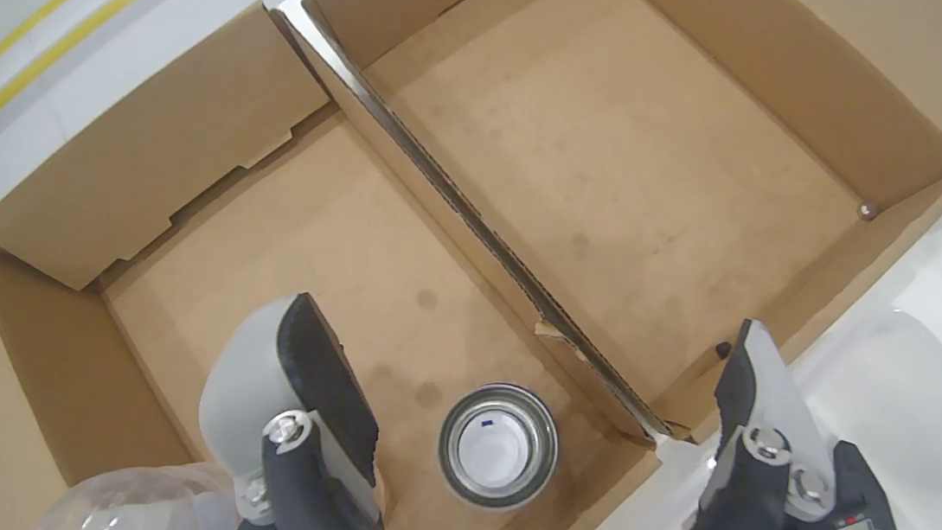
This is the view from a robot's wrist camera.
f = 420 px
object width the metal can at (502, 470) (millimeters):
41
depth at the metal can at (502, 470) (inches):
5
